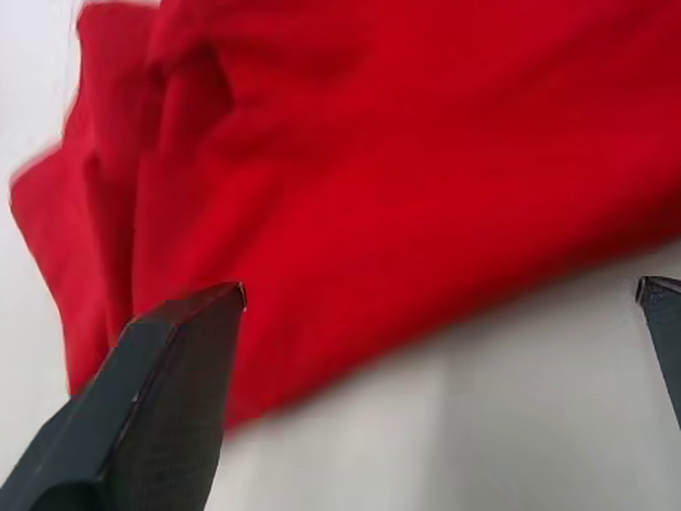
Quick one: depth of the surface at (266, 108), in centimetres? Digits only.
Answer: 17.7
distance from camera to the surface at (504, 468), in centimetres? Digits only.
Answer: 10.9
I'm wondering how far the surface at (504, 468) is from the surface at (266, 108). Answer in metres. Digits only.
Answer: 0.121
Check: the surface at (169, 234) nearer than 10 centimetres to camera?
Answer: No
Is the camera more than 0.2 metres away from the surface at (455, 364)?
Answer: No
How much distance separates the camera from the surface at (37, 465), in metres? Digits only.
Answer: 0.057
